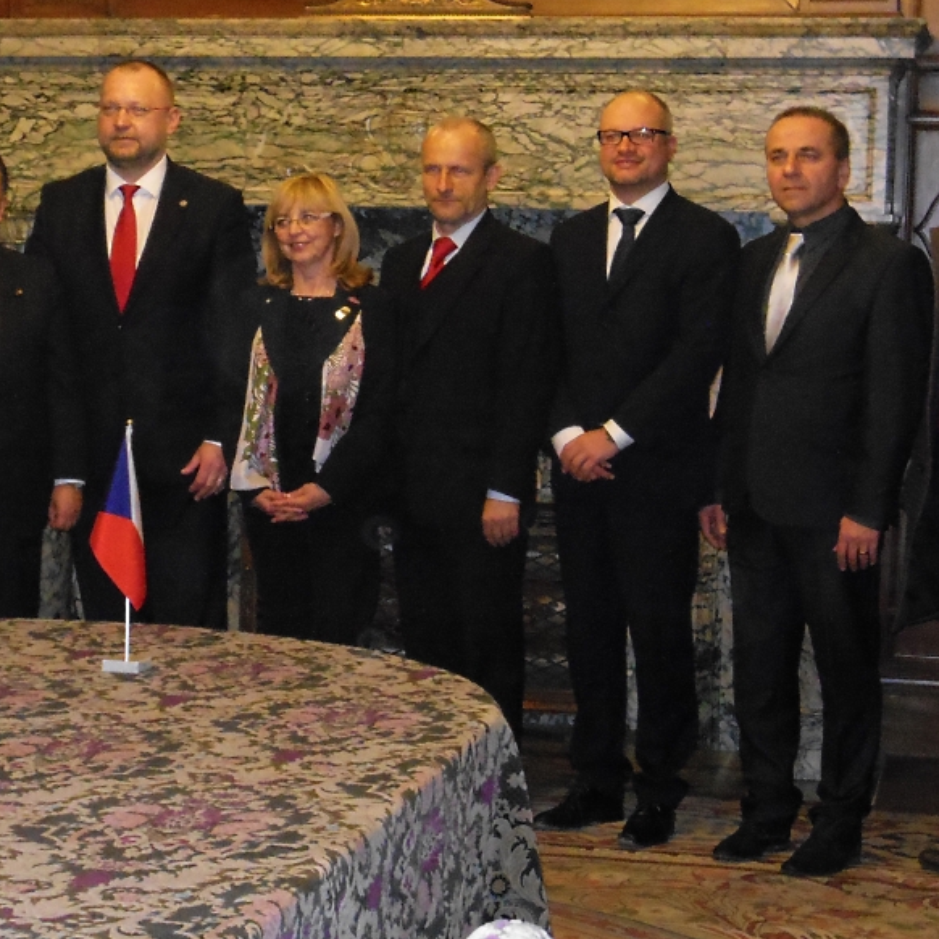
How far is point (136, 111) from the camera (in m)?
6.960
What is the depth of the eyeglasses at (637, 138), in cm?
658.1
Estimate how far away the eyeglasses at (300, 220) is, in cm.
689.9
